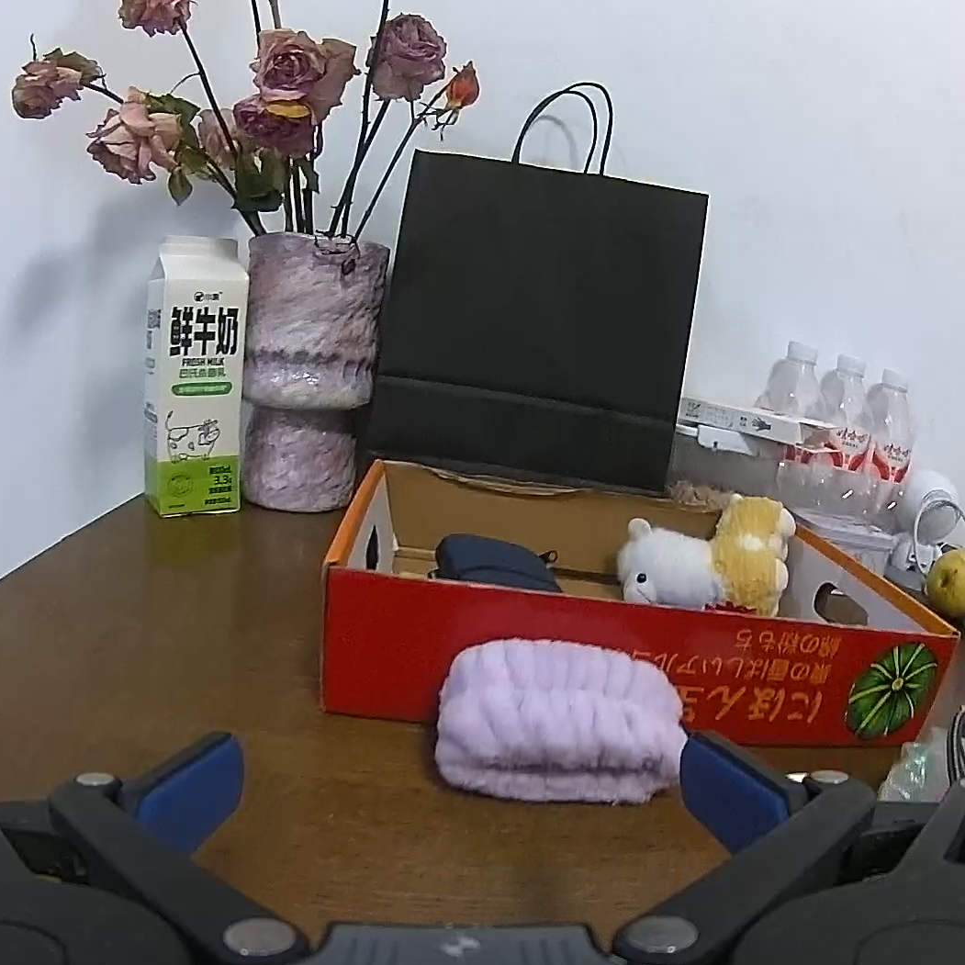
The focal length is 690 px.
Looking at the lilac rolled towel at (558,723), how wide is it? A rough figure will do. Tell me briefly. Approximately 6 cm.
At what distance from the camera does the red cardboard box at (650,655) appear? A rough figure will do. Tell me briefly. Roughly 29 cm from the viewpoint.
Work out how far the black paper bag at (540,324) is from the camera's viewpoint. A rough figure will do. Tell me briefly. Roughly 54 cm from the viewpoint.
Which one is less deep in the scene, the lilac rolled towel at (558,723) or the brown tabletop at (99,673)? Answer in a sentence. It looks like the lilac rolled towel is nearer.
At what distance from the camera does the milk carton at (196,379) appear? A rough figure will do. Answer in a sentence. Its depth is about 51 cm.
